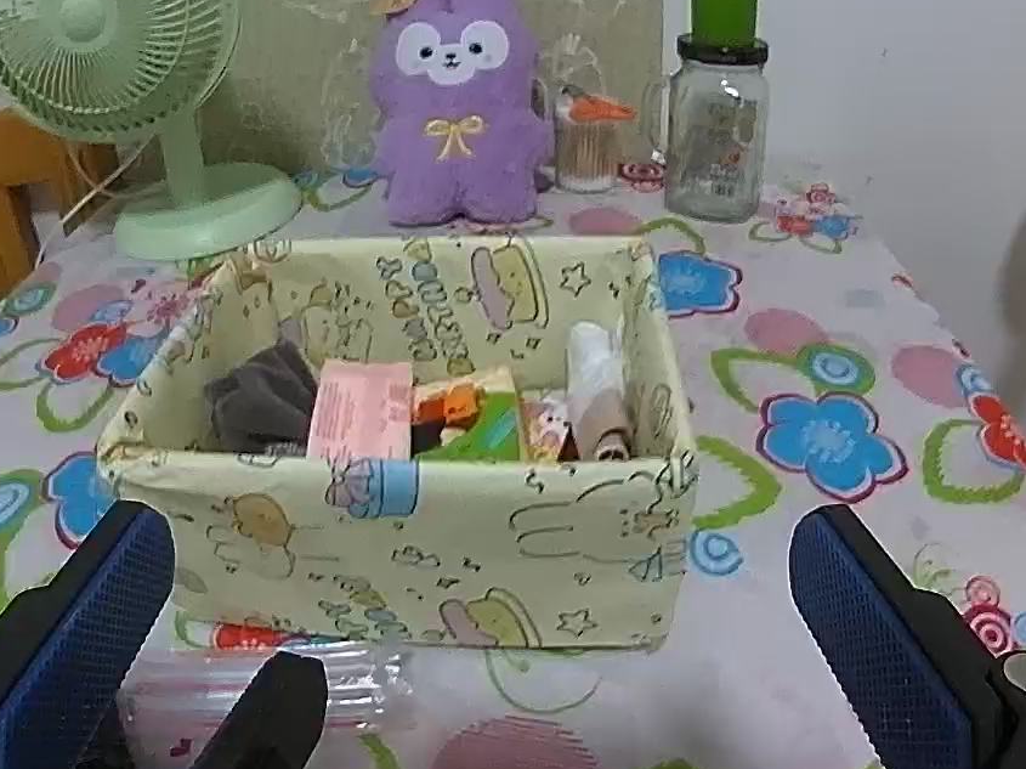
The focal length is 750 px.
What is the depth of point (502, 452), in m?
0.273
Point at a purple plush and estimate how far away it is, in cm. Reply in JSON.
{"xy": [462, 141], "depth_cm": 56.3}
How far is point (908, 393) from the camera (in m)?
0.372
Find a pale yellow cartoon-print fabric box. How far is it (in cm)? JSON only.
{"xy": [414, 553], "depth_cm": 22.7}
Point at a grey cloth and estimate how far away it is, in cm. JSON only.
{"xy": [266, 399], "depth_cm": 27.9}
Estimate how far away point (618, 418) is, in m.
0.274
